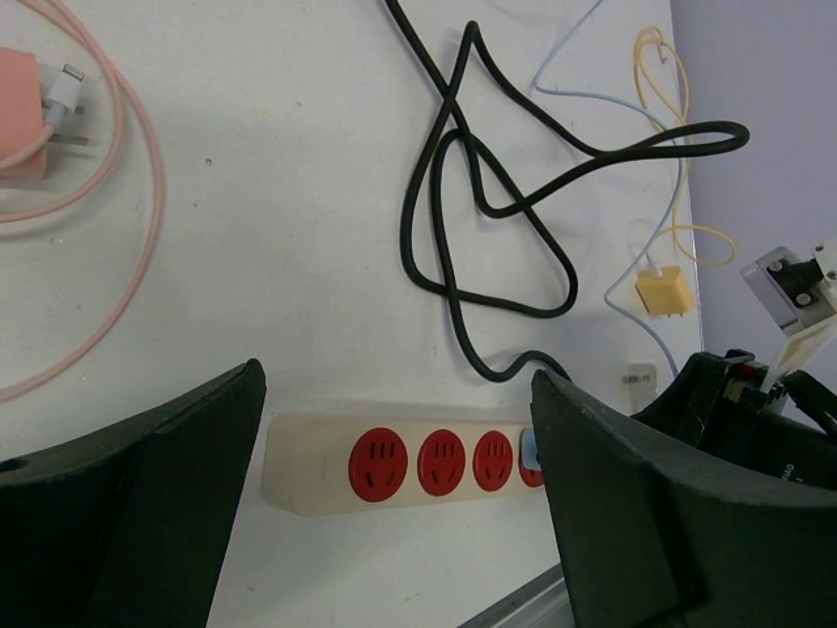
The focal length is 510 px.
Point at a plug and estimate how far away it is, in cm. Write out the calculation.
Position in the image: (663, 291)
Endpoints: (661, 269), (667, 314)
Size in pixels = sqrt((667 - 661)^2 + (314 - 269)^2) = 45 px
True size: about 4.8 cm
Distance from the camera = focal length * true size / size in pixels = 510 * 4.8 / 45 = 54.4 cm
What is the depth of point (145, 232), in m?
0.22
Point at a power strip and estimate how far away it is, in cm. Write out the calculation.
Position in the image: (330, 465)
Endpoints: (402, 420), (402, 505)
Size in pixels = 505 - 420 = 85 px
True size: about 4.4 cm
Distance from the camera = focal length * true size / size in pixels = 510 * 4.4 / 85 = 26.4 cm
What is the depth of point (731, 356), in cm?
28.7
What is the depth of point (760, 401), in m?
0.23
